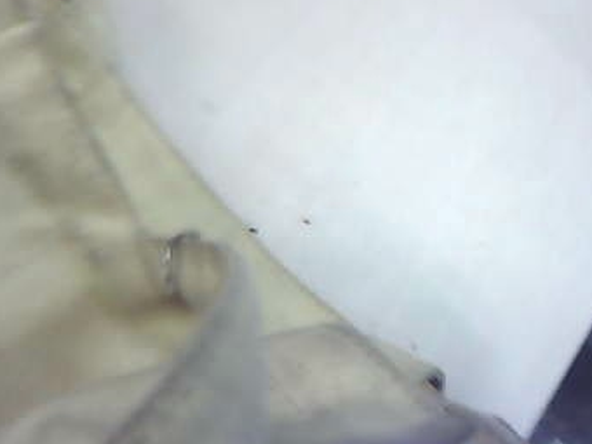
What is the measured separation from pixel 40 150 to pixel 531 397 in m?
0.229

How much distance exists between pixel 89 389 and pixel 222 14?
0.508ft

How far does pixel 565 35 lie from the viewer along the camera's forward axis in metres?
0.374

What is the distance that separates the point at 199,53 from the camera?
0.313 metres

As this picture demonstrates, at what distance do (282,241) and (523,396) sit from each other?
0.127m

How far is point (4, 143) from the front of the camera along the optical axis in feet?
0.878

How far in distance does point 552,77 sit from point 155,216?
0.661 feet

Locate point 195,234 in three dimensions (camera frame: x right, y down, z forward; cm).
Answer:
(-3.6, 0.4, 28.5)

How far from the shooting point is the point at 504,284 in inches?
13.72

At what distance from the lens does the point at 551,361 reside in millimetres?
353

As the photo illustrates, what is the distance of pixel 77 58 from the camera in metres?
0.280

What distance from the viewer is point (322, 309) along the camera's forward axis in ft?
0.970

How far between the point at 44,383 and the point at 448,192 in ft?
0.599

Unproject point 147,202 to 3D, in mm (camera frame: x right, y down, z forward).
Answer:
(-54, -7, 284)

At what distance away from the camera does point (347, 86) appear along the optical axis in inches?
13.11

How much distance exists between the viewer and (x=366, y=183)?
33.1 centimetres

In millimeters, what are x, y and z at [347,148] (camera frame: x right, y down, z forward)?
(22, -31, 330)

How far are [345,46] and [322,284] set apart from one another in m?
0.102
